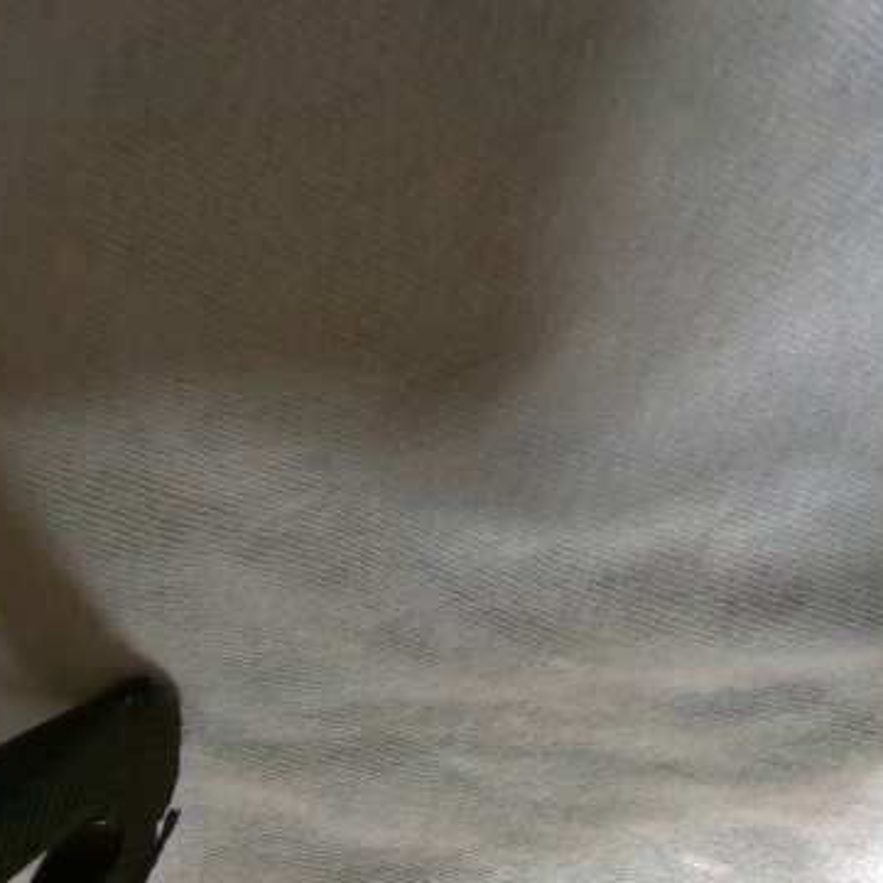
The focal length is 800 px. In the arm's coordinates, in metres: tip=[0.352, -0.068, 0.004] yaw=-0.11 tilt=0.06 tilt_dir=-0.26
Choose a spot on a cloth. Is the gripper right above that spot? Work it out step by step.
Cloth: pixel (609, 388)
Where the gripper would land: (548, 683)
Offset right in the image ≈ 0.007 m
Offset up in the image ≈ 0.041 m
Image right, in the arm's axes = (cos(yaw), sin(yaw)) = (cos(-0.11), sin(-0.11)) = (0.994, -0.110)
Image up, in the arm's axes = (-sin(yaw), cos(yaw)) = (0.110, 0.994)
Move = offset right × image right + offset up × image up = 0.007 × (0.994, -0.110) + 0.041 × (0.110, 0.994) = (0.011, 0.040) m
Target = tip + move = (0.352, -0.068) + (0.011, 0.040) = (0.363, -0.028) m
Distance to move = √(0.011² + 0.040²) = 0.041 m
Lined up (within 0.02 m)? 0.041 ≥ 0.02, so no
